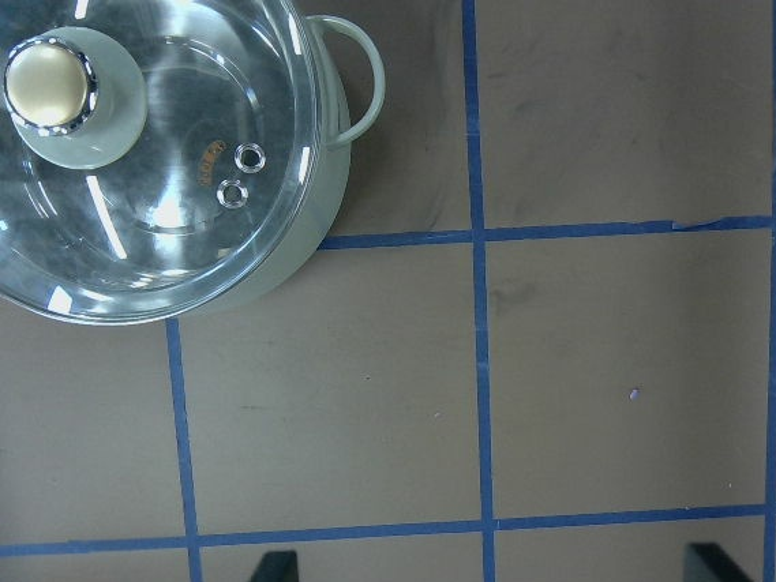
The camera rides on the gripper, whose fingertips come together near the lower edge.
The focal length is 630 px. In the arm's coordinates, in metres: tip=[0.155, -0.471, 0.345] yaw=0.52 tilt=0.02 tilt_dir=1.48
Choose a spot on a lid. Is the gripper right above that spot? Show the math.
Lid: at (150, 179)
Going straight down, the gripper lands at: (451, 367)
Offset right in the image: about -0.189 m
Offset up in the image: about 0.137 m
Image right, in the arm's axes = (cos(yaw), sin(yaw)) = (cos(0.52), sin(0.52)) = (0.868, 0.497)
Image up, in the arm's axes = (-sin(yaw), cos(yaw)) = (-0.497, 0.868)
Move = offset right * image right + offset up * image up = -0.189 * (0.868, 0.497) + 0.137 * (-0.497, 0.868) = (-0.232, 0.025) m
Goal = tip + move = (0.155, -0.471) + (-0.232, 0.025) = (-0.077, -0.446) m
Distance to move = sqrt((-0.232)^2 + 0.025^2) = 0.233 m
Lined up (within 0.02 m)? 0.233 >= 0.02, so no
